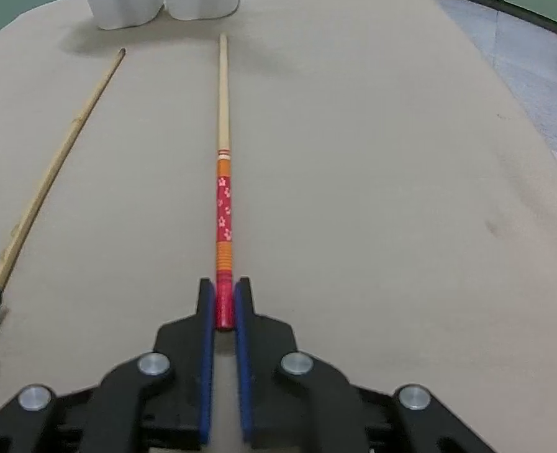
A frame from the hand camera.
- the spot at column 334, row 86 depth from viewpoint (centimetres): 22.1
- distance from the spot at column 395, row 20 to the spot at column 248, row 81 (centimetres): 16.0
- the spot at column 506, row 48 depth (centimetres): 129.4
